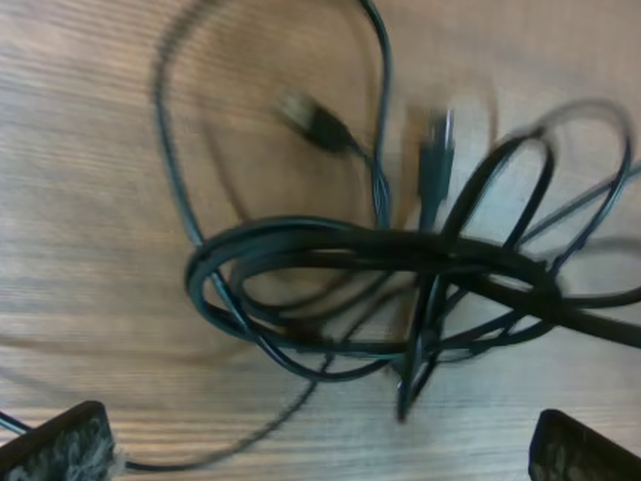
Along the tool axis, the black USB plug at [315, 122] sits beyond the tool tip by 13.0 centimeters.
The lateral shift required before the jaws line up with the black USB plug at [315, 122] is 0.4 centimeters to the left.
For the arm to point straight at the black USB plug at [315, 122], its up/down shift in the gripper's own frame is 3.6 centimeters up.
